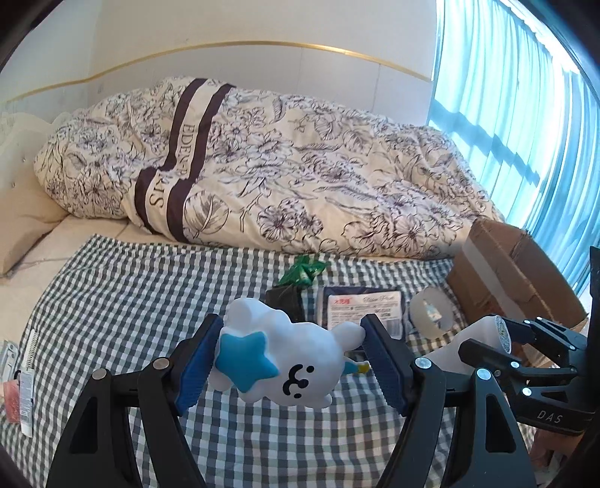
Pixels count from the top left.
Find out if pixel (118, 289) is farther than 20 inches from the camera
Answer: No
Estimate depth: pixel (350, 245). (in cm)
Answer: I'd say 42.5 centimeters.
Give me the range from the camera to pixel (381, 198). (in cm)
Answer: Its depth is about 46.8 centimeters.
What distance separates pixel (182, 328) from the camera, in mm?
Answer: I'd say 288 millimeters.
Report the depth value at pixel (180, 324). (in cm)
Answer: Close to 29.3 centimeters.
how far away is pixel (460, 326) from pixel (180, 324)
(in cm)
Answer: I'd say 44.3 centimeters.
